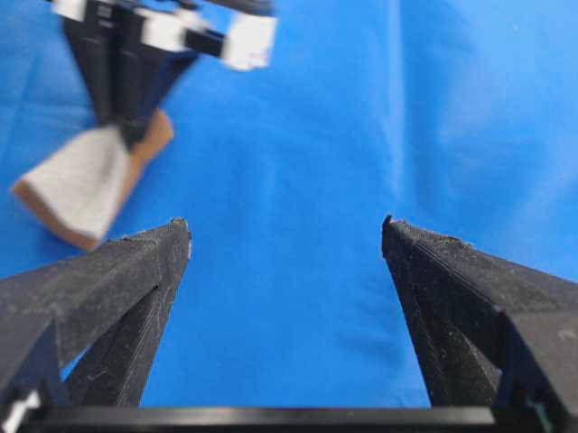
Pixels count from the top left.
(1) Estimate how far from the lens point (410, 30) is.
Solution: About 17.2 in.
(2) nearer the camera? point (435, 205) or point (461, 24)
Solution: Point (435, 205).
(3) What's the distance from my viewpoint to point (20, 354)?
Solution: About 3.5 in.
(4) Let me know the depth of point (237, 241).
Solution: About 13.9 in.
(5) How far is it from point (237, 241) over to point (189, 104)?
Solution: About 4.2 in.
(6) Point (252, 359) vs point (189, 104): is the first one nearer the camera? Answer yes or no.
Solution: Yes.
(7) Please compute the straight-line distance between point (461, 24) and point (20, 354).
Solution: About 17.0 in.
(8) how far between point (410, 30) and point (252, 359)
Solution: About 10.8 in.
